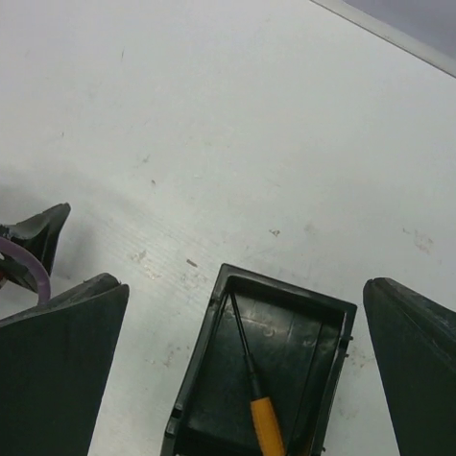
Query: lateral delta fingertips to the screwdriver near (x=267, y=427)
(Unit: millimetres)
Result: right 18 millimeters
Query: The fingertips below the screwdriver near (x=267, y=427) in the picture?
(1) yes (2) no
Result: 2
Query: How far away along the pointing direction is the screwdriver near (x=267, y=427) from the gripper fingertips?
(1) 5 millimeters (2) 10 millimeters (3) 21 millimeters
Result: 3
